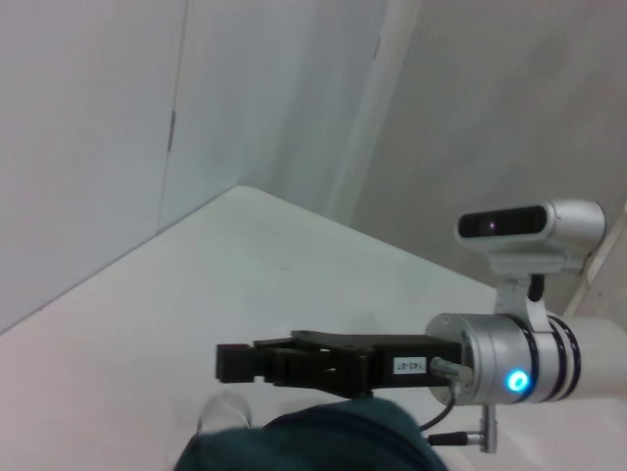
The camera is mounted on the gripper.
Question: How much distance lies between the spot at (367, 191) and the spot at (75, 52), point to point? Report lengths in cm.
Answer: ~113.8 cm.

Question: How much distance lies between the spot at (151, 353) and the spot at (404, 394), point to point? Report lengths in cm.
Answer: ~23.4 cm.

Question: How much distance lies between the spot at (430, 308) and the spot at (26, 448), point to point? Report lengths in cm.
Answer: ~44.6 cm.

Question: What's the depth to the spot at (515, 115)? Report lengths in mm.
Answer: ~1327 mm.

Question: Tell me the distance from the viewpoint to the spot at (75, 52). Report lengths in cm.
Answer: ~42.6 cm.

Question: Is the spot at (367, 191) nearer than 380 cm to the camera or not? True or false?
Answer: True.

